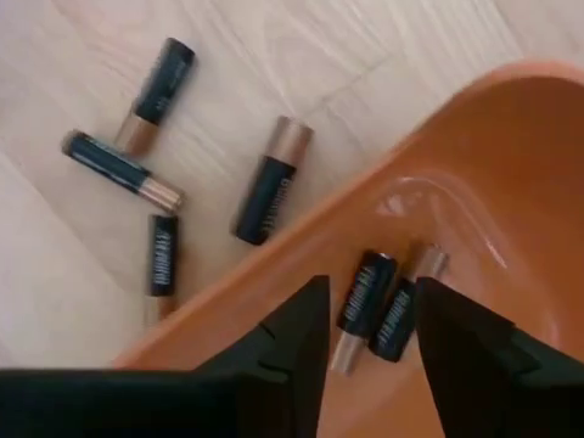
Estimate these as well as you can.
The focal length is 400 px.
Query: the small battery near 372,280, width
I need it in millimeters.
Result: Around 15 millimeters
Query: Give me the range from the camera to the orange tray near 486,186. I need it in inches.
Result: Around 6.2 inches
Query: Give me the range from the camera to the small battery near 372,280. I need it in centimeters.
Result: Around 15.4 centimeters
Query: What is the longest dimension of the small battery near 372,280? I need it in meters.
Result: Around 0.051 meters
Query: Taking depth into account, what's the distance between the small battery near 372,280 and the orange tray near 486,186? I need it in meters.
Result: Around 0.058 meters
